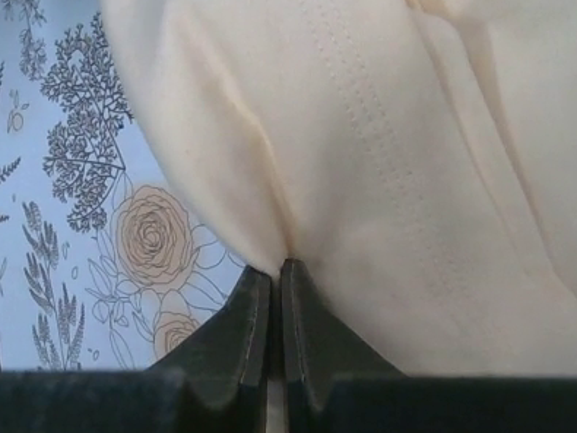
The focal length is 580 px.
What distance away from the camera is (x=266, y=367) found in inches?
3.43

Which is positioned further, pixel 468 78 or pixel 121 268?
pixel 121 268

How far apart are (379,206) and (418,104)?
0.03 meters

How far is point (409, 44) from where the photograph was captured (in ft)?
0.46

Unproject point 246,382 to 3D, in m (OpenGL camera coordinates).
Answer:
(-0.005, -0.021, -0.073)

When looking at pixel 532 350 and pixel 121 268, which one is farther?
pixel 121 268

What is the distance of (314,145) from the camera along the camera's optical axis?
145mm

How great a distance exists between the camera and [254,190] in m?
0.15

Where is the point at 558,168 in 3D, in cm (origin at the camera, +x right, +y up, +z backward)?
(6.6, 1.2, -14.0)

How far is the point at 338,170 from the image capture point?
0.14 metres

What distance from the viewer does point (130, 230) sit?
218 millimetres

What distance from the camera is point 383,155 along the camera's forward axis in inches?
5.67

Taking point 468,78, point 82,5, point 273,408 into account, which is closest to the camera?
point 273,408

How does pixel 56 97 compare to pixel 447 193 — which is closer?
pixel 447 193

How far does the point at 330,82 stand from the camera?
0.470 ft

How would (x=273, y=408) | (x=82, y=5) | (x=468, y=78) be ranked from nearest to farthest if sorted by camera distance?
(x=273, y=408) < (x=468, y=78) < (x=82, y=5)

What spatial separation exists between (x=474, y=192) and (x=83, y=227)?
6.14 inches

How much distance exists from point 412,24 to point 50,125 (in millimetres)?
161

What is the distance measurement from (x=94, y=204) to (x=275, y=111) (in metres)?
0.11

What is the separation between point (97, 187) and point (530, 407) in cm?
21.3

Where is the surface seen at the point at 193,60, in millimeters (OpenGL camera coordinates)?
(-25, 40, -148)

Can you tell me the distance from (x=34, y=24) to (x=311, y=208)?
16.4cm

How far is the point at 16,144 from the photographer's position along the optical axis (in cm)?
24.8
